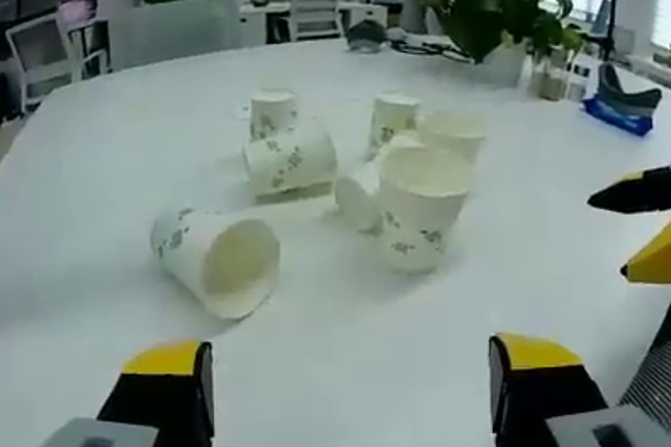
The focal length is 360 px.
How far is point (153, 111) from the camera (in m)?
0.59
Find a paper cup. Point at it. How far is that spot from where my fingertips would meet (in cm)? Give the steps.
Where the fingertips would meet: pixel (341, 315), depth ≈ 12.4 cm
Paper cup: pixel (296, 158), depth ≈ 34.6 cm
Ahead = object depth - fingertip depth = 34.6 - 12.4 = 22.2 cm
Right of the fingertips ≈ -4.8 cm
Down from the fingertips ≈ -6.8 cm
Straight-line distance = sqrt(ahead^2 + right^2 + down^2) = sqrt(22.2^2 + (-4.8)^2 + (-6.8)^2) = 23.7 cm
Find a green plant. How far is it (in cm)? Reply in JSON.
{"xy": [484, 7], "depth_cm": 67.2}
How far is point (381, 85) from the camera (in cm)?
72.8
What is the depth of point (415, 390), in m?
0.19
